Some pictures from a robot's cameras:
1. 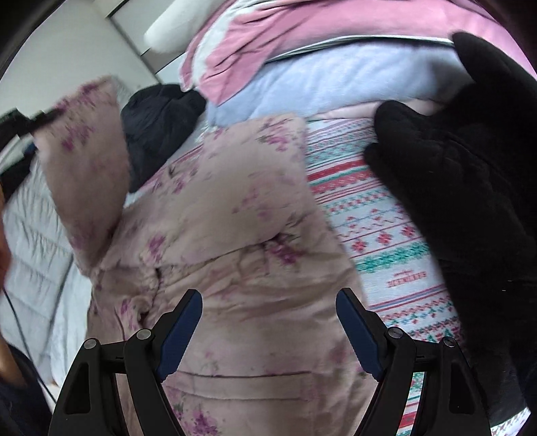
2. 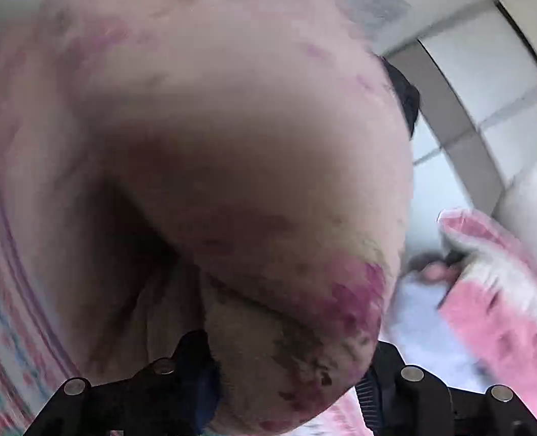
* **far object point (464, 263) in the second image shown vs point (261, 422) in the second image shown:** Point (464, 263) in the second image shown
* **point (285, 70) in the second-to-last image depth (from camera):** 31 centimeters
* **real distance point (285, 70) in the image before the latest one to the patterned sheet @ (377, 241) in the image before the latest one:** 33 centimeters
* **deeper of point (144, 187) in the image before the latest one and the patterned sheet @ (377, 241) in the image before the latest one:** Point (144, 187) in the image before the latest one
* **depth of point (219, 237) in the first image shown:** 23 centimeters
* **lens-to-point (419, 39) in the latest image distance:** 178 centimeters
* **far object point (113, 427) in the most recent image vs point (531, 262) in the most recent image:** Point (531, 262) in the most recent image
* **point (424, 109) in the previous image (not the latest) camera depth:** 23 centimeters
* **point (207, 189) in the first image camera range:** 29 centimeters
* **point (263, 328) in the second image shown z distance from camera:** 8 centimeters
